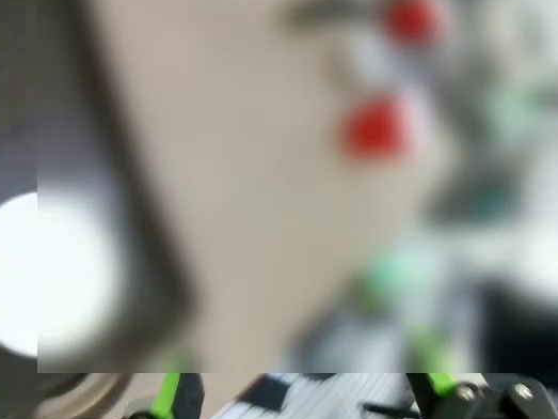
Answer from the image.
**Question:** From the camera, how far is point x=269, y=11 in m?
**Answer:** About 0.481 m

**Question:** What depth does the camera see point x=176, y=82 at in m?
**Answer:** About 0.378 m

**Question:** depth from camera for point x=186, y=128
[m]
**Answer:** About 0.385 m

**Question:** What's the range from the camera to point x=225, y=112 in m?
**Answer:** About 0.422 m

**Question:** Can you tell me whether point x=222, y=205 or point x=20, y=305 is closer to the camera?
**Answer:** Point x=20, y=305

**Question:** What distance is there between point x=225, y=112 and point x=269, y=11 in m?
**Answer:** About 0.178 m

